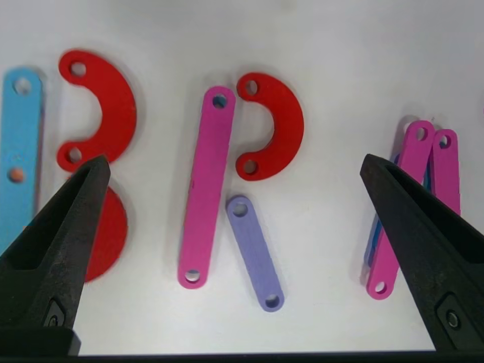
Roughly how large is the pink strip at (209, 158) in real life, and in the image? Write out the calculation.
True size: about 13.0 cm
Edge pixels: (190, 288), (221, 87)
Apparent size = sqrt((221 - 190)^2 + (288 - 87)^2) = 203 px
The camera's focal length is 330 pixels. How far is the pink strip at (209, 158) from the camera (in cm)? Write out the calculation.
Depth = focal length * true size / apparent size = 330 * 13.0 / 203 = 21.1 cm
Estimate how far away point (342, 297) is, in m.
0.243
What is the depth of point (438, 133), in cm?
22.2
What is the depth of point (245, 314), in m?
0.233
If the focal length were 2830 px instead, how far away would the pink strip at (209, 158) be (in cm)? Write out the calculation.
Depth = focal length * true size / apparent size = 2830 * 13.0 / 203 = 181.2 cm
